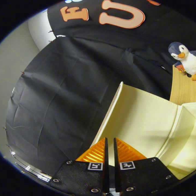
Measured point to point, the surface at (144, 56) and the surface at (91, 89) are 59.9 cm apart.
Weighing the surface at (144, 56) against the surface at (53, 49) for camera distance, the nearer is the surface at (144, 56).
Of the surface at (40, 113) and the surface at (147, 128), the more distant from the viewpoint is the surface at (40, 113).
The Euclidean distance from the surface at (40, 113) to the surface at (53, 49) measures 93.6 cm.
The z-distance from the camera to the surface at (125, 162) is 6.1 cm.
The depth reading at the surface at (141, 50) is 61.9 cm.
